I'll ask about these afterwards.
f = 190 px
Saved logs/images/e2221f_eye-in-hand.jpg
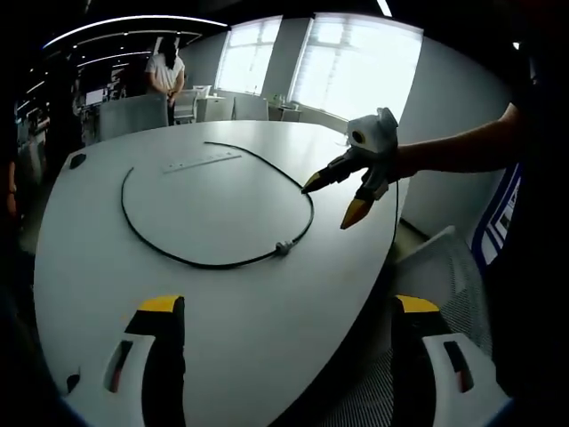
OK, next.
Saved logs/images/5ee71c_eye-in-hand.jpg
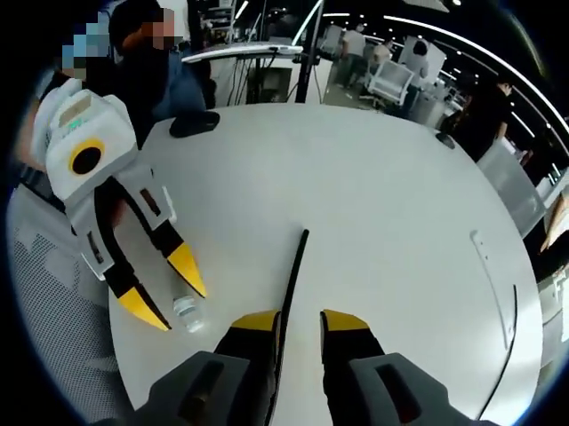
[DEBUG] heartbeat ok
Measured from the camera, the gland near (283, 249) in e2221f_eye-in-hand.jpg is 13 inches away.
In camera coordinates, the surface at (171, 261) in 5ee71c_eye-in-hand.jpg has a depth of 5 inches.
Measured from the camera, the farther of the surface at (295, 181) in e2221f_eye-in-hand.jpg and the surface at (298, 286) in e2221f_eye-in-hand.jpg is the surface at (295, 181) in e2221f_eye-in-hand.jpg.
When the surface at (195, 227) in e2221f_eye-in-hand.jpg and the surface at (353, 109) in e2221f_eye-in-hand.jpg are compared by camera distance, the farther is the surface at (353, 109) in e2221f_eye-in-hand.jpg.
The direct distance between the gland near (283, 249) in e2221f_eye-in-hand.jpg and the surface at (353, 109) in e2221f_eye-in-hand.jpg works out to 98 inches.
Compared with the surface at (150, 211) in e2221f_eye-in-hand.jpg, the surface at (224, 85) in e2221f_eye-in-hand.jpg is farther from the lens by 123 inches.
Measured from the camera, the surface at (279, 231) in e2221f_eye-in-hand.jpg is 15 inches away.
